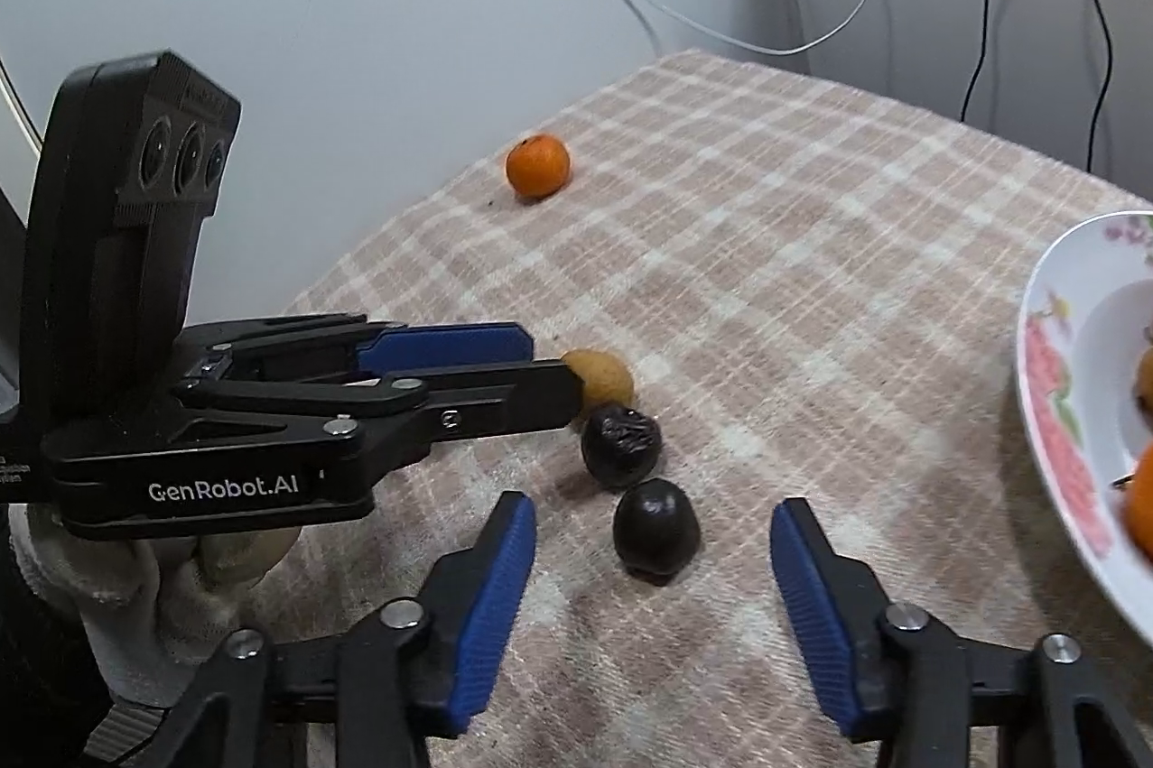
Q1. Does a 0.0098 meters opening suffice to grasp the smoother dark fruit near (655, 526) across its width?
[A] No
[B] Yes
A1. A

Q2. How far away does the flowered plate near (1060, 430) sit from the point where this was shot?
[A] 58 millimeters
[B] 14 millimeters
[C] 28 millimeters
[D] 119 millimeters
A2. D

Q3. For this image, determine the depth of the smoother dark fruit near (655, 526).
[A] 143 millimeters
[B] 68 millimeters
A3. A

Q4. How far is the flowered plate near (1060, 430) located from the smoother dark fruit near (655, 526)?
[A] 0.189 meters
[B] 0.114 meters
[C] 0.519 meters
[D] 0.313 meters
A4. B

